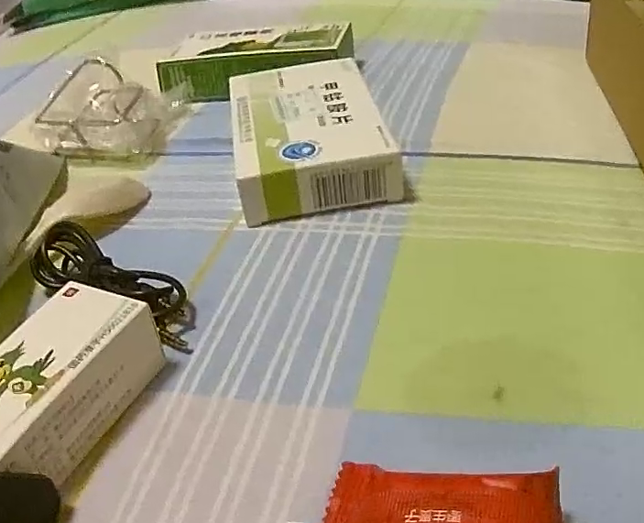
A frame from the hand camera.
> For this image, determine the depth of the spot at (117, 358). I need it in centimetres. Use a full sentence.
The spot at (117, 358) has a depth from the camera of 20.9 centimetres.
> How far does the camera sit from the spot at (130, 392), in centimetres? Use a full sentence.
The spot at (130, 392) lies at roughly 21.6 centimetres from the camera.
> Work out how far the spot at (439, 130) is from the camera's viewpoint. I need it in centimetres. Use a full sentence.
From the lens, the spot at (439, 130) is about 35.7 centimetres away.
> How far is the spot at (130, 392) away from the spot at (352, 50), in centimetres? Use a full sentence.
Taking depth into account, the spot at (130, 392) and the spot at (352, 50) are 28.7 centimetres apart.
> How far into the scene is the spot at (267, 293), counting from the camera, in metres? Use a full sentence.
The estimated depth of the spot at (267, 293) from the camera is 0.260 metres.
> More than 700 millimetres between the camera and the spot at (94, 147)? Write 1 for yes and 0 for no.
0
